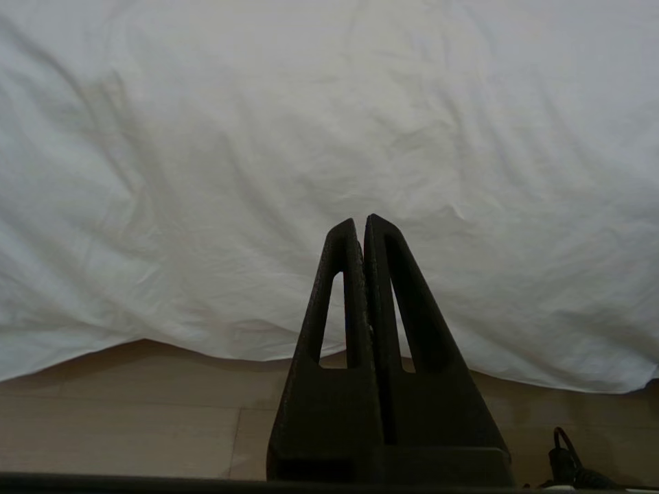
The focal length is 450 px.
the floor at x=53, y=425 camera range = 0.742 meters
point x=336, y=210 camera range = 0.411 meters
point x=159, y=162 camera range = 0.408 meters
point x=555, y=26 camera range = 0.411 meters
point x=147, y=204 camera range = 0.443 meters
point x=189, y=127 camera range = 0.392 meters
